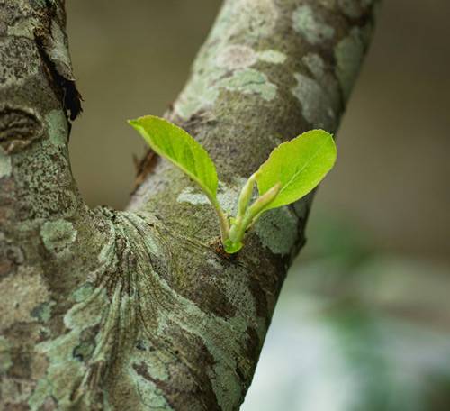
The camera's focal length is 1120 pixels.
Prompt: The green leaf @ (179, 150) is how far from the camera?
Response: About 35.6 centimeters.

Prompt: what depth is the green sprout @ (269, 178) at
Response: About 36.7 centimeters.

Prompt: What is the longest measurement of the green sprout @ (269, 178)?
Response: About 6.5 centimeters.

